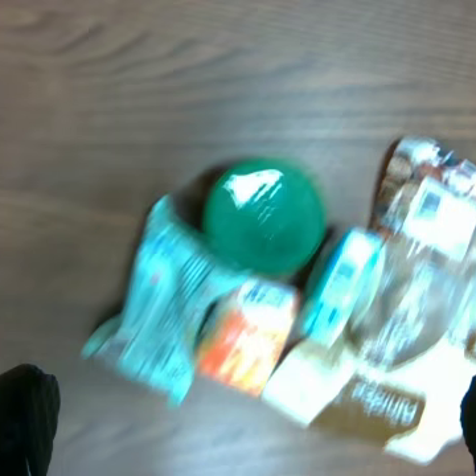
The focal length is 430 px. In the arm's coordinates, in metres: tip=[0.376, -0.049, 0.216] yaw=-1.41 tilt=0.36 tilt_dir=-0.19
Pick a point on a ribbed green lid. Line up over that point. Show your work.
Ribbed green lid: pixel (265, 212)
Where the gripper would land: (219, 259)
Offset right in the image ≈ 0.022 m
Offset up in the image ≈ 0.032 m
Image right, in the arm's axes = (cos(yaw), sin(yaw)) = (cos(-1.41), sin(-1.41)) = (0.160, -0.987)
Image up, in the arm's axes = (-sin(yaw), cos(yaw)) = (0.987, 0.160)
Move = offset right * image right + offset up * image up = 0.022 * (0.160, -0.987) + 0.032 * (0.987, 0.160) = (0.035, -0.017) m
Goal = tip + move = (0.376, -0.049) + (0.035, -0.017) = (0.411, -0.066) m
Distance to move = sqrt(0.035^2 + (-0.017)^2) = 0.039 m
Lined up before the move (within 0.02 m)? 0.039 >= 0.02, so no
